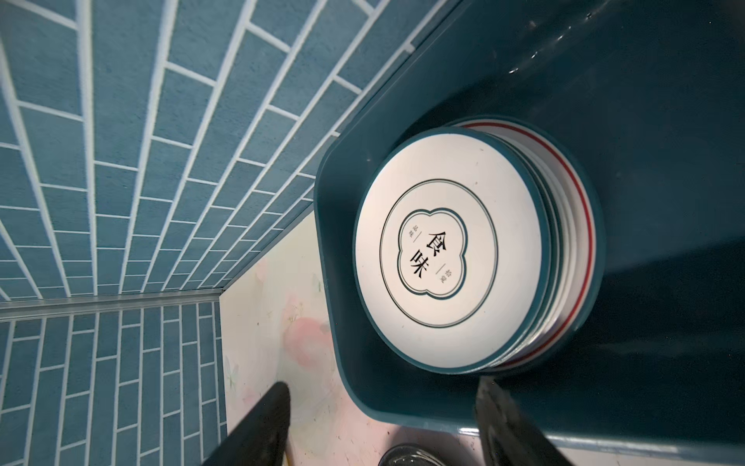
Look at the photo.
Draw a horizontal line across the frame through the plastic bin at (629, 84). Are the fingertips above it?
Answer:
no
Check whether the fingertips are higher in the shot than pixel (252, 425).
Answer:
yes
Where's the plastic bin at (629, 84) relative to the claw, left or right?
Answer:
right
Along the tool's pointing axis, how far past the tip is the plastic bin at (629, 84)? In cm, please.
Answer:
13.2
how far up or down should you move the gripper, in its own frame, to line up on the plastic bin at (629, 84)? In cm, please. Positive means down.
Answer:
-9.7
